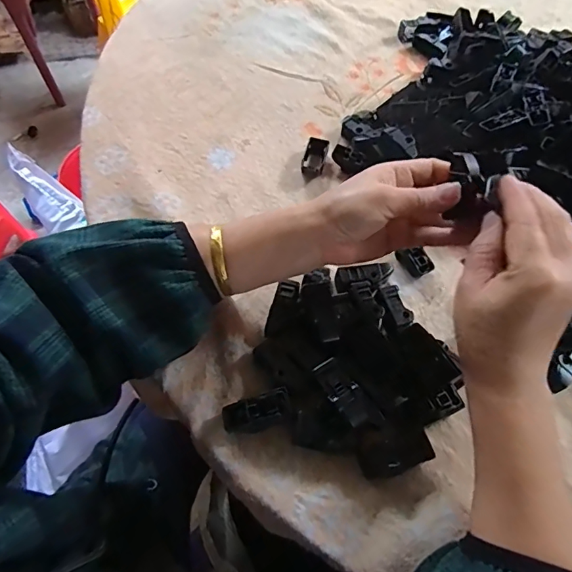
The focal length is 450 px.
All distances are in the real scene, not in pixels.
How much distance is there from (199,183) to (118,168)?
86mm

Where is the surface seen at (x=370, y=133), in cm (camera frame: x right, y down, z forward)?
(8.8, -15.9, 46.5)

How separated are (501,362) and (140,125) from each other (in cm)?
42.3

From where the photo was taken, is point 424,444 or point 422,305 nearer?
point 424,444

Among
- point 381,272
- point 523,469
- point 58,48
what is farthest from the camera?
point 58,48

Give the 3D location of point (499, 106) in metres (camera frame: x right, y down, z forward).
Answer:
(0.210, -0.178, 0.441)

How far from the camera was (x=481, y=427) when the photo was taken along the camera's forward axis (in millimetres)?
274

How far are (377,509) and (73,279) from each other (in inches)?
10.10

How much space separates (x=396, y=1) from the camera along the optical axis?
647mm

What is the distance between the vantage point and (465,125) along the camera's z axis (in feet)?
1.443

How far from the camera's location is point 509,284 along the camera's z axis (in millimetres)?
256

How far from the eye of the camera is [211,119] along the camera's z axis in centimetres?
49.4

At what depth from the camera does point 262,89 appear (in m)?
0.531

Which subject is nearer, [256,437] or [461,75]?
[256,437]

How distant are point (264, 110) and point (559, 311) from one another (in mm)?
378

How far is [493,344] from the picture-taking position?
26.5cm

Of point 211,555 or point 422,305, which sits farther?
point 211,555

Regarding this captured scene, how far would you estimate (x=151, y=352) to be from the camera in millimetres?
320

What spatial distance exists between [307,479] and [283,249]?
0.530 ft

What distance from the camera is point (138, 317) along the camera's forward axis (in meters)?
0.318

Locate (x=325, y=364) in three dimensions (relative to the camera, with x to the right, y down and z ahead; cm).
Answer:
(2.7, 5.5, 31.8)

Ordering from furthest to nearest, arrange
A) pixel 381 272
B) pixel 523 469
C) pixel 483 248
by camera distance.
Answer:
pixel 381 272 → pixel 483 248 → pixel 523 469

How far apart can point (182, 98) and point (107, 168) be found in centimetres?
12.7
